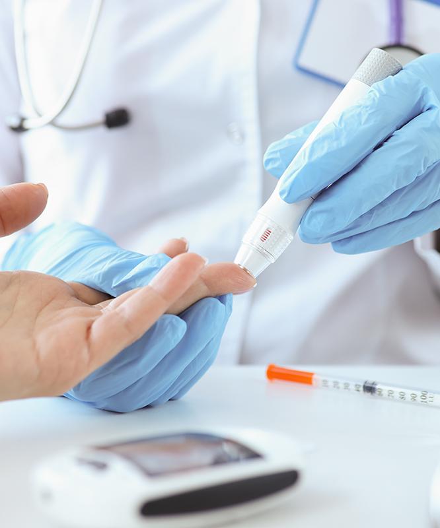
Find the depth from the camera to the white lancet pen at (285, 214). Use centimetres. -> 43.8 cm
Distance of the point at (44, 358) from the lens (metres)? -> 0.366 m
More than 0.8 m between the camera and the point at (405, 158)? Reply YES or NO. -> NO
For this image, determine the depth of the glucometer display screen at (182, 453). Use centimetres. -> 30.8 cm
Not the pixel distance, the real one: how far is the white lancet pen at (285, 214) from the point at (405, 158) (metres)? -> 0.056 m
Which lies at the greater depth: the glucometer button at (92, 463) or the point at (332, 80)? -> the point at (332, 80)
